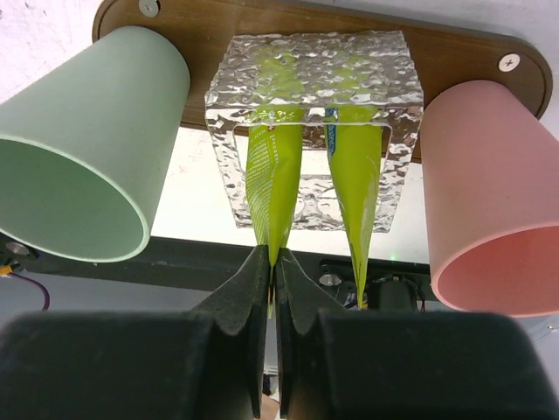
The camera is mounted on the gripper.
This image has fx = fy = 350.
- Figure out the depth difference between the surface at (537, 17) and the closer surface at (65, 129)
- 80 millimeters.
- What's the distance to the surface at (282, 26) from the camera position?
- 208 millimeters.
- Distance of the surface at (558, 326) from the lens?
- 533 millimeters.
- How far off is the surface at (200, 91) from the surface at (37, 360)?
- 241 millimeters.
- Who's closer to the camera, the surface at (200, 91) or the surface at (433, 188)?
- The surface at (433, 188).
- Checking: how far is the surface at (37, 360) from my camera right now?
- 30 millimeters.
